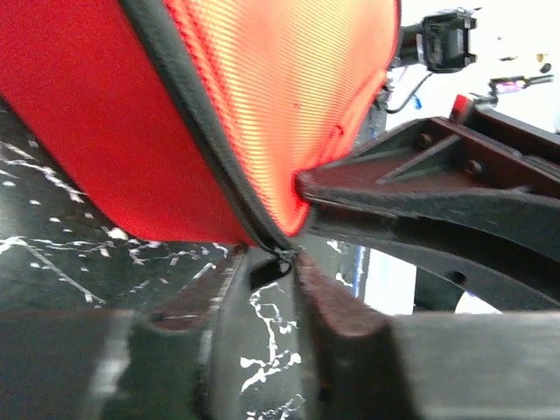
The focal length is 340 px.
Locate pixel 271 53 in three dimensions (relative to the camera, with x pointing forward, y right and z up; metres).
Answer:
(0.125, -0.001, 0.058)

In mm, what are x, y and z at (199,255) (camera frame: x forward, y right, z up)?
(218, -48, -27)

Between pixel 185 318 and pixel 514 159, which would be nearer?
pixel 185 318

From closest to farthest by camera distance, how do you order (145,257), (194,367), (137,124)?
(194,367), (137,124), (145,257)

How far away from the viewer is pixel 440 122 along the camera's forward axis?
0.172 m

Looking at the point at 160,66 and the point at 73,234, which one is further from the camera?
the point at 73,234

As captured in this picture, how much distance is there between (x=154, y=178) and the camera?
0.126 meters

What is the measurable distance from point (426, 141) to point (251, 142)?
4.29 inches

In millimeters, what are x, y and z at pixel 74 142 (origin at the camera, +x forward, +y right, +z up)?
(128, -75, 26)

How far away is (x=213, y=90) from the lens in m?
0.094

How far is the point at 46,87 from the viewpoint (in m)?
0.112

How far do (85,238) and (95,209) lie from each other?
14 mm

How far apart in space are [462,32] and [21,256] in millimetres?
566

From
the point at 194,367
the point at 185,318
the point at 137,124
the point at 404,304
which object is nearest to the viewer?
the point at 194,367

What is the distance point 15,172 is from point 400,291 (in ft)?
2.519

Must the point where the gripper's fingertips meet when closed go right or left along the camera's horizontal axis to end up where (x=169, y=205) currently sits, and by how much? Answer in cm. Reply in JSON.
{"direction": "left", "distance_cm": 4.1}

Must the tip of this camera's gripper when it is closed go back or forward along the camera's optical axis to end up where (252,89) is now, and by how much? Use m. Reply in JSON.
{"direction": "back", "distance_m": 0.036}

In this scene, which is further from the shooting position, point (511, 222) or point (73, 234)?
point (73, 234)

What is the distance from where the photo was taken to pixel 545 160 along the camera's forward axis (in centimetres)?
14.2

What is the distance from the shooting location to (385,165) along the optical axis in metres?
0.168

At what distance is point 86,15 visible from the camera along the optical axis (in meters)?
0.086

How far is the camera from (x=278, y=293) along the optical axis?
0.998 ft

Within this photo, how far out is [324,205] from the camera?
0.166 metres

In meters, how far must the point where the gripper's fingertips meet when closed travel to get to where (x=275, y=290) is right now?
0.158

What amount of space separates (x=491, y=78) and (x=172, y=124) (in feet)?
11.099

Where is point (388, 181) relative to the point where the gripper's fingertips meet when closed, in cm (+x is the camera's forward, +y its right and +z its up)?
(0.5, 5.3, 3.3)

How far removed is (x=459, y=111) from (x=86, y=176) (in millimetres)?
179
